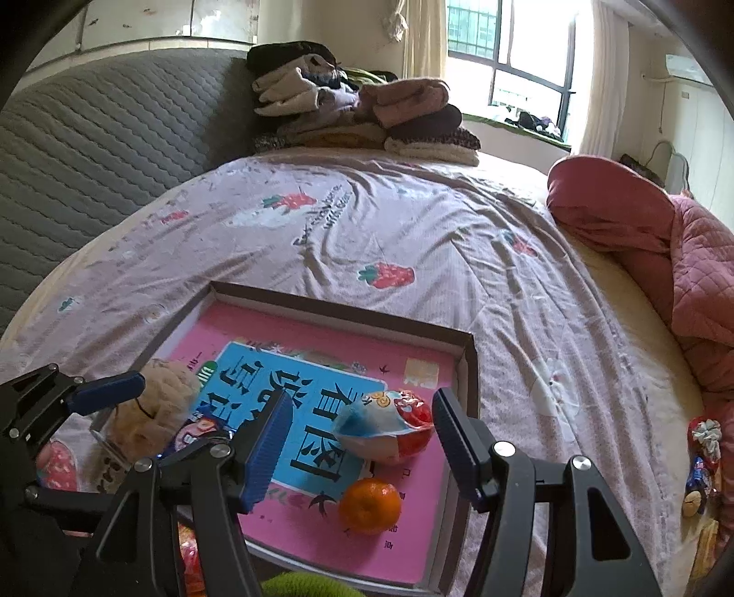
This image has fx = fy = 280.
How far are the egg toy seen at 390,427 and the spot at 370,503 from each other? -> Approximately 4.9 cm
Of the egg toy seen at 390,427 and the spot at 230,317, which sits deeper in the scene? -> The spot at 230,317
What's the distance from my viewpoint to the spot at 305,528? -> Approximately 14.9 cm
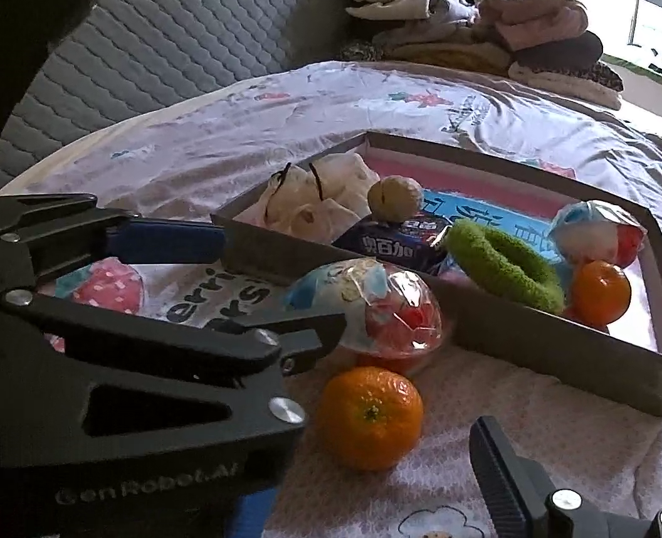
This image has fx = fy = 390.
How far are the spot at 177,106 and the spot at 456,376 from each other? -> Approximately 78.3 cm
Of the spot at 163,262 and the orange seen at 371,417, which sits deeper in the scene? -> The spot at 163,262
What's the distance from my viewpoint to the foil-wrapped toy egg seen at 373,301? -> Approximately 14.6 cm
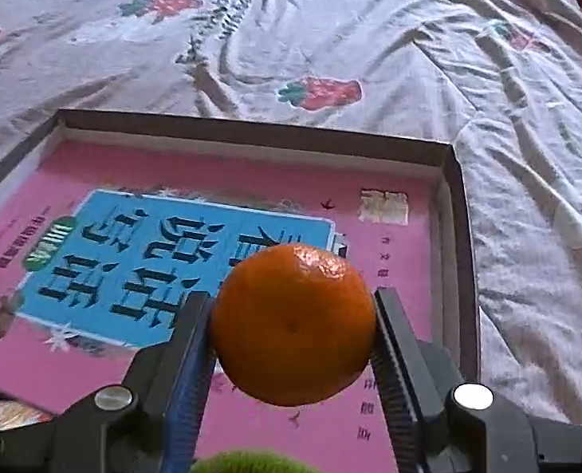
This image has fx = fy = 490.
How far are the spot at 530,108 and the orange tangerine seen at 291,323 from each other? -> Approximately 37.5 cm
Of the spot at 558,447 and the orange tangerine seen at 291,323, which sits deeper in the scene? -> The orange tangerine seen at 291,323
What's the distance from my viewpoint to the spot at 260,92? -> Approximately 41.3 cm
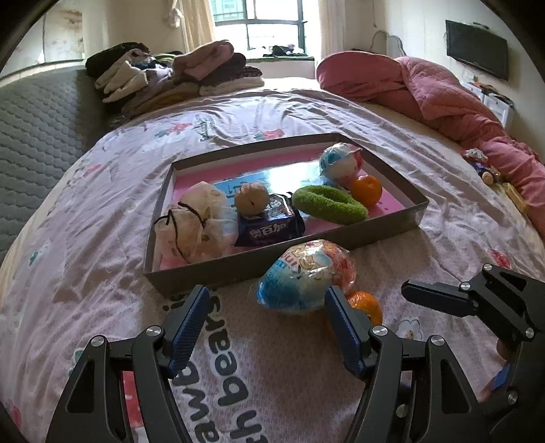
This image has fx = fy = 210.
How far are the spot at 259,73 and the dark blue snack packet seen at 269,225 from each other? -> Approximately 127.5 cm
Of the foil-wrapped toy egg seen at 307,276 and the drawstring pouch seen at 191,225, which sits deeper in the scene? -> The drawstring pouch
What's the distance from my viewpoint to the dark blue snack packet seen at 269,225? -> Approximately 18.4 cm
